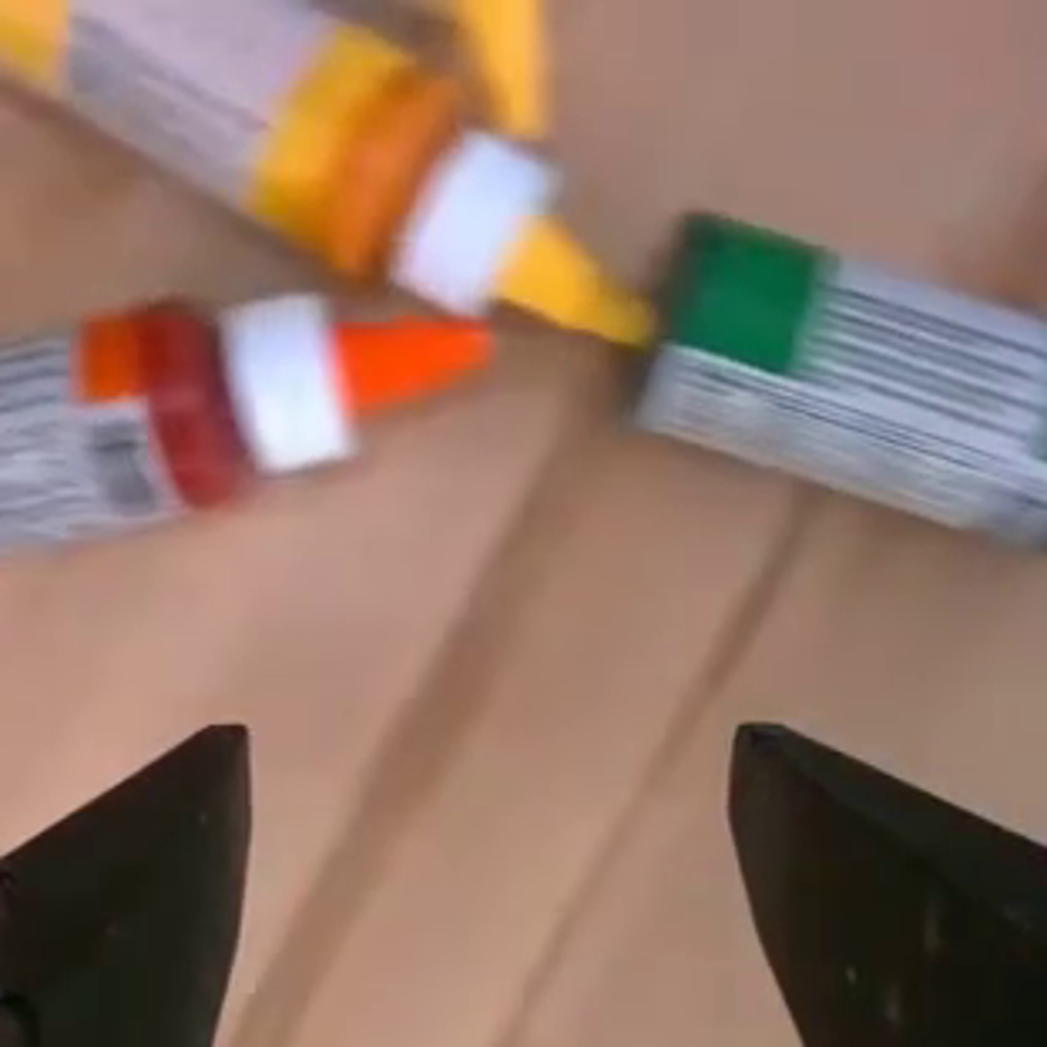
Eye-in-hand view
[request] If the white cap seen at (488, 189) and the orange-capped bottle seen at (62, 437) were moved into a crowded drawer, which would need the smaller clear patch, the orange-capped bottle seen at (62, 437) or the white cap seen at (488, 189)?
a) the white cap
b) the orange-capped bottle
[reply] a
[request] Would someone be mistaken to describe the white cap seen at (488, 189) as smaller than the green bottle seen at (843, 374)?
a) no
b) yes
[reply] a
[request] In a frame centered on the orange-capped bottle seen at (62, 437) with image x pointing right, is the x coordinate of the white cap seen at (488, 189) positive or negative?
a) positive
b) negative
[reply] a
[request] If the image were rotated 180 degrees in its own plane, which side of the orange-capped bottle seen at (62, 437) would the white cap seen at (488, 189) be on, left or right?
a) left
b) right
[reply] a
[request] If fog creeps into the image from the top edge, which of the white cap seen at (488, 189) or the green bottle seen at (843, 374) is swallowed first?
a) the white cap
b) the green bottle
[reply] a
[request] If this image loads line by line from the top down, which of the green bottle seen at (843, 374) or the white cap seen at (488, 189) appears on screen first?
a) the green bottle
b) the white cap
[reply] b
